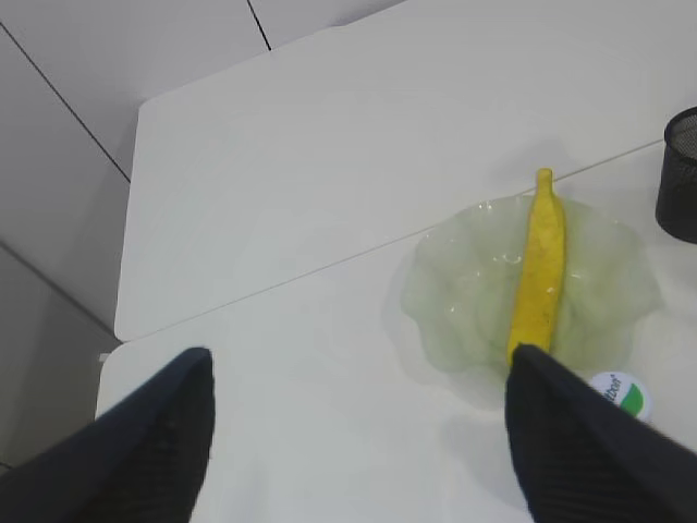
[INFO] range offset pixel (117,218) behind pixel (137,136): 25.6 cm
[INFO] range to pixel (102,75): 101.5 cm
[INFO] 3D distance between pixel (655,364) and pixel (621,421): 44.1 cm
[INFO] larger camera distance pixel (70,341) or pixel (655,364): pixel (70,341)
[INFO] pixel (672,64) depth: 70.0 cm
[INFO] pixel (621,421) depth (from camera): 8.6 cm
